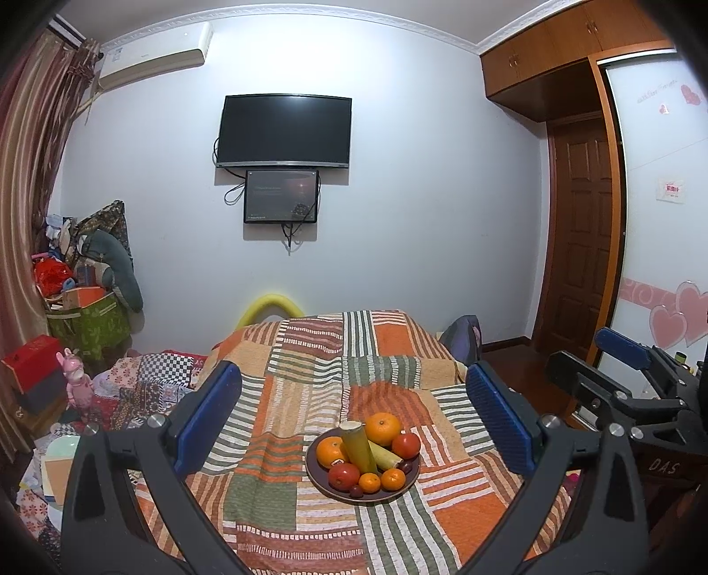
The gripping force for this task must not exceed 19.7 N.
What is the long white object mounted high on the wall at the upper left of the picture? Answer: An air conditioner
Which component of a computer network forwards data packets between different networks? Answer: A router
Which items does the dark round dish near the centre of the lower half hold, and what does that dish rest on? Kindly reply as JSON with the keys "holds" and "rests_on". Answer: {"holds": "assorted fruit", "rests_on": "patchwork cloth"}
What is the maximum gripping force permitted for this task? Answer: The maximum permitted gripping force is 19.7 N.
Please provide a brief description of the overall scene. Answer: The photo shows a furnished room in which a patchwork cloth covers a large surface in the foreground, with assorted belongings piled at the left. Screens are mounted on the pale far wall, and cabinets and a door stand at the right. Dark mechanical arms with blue pads extend into the view from the edges.
Of the dark round plate at pixel 325,484 and the striped patchwork cloth at pixel 309,380, which has the smaller depth? Answer: The dark round plate.
